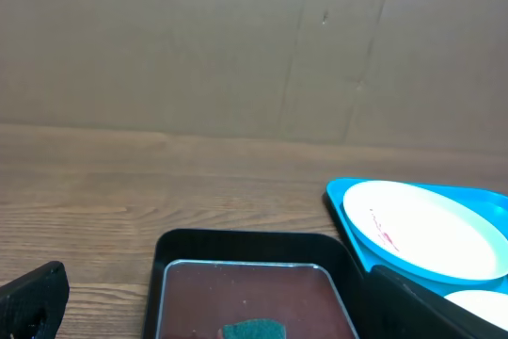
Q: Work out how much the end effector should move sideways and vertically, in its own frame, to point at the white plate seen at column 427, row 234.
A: 27.2 cm right; 17.4 cm down
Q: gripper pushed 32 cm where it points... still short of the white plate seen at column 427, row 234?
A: no
